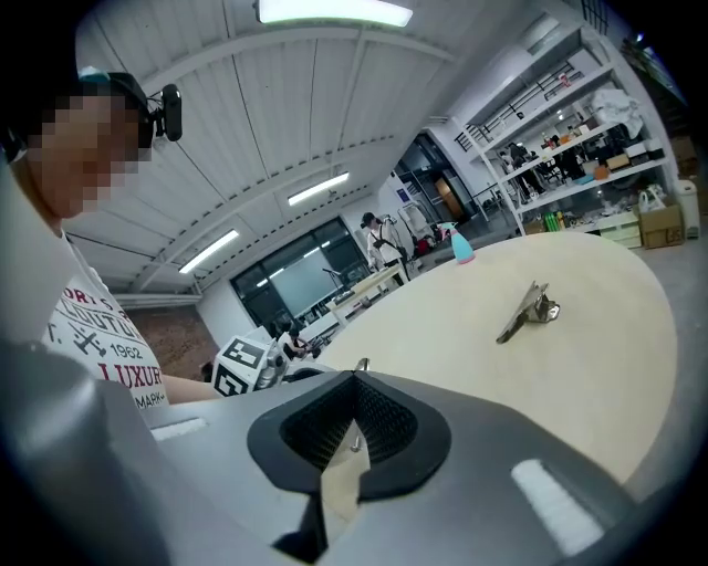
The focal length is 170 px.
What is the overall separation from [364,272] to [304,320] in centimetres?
196.3

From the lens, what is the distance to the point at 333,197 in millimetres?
3715

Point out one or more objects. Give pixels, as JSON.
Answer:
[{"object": "clip", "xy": [527, 310]}]

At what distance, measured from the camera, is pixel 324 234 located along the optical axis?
13.632 feet

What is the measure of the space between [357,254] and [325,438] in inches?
170.19

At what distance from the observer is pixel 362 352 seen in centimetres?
51.4

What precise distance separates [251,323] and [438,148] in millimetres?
8099

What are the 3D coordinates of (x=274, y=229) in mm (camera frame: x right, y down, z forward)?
(-1881, -1265, 3579)

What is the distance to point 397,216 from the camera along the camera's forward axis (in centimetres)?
428.6

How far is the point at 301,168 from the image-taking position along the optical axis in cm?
224.6

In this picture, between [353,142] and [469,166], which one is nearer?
[353,142]

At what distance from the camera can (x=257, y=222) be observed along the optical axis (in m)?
2.920

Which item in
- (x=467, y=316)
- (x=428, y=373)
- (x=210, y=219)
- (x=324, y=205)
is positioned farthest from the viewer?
(x=324, y=205)

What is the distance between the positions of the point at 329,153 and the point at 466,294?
2.949m

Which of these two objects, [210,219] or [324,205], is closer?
[210,219]

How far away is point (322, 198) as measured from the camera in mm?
3539

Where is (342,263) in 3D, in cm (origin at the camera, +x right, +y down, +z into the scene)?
(-33.8, -50.9, 423.7)

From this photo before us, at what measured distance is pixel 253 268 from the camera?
12.479ft
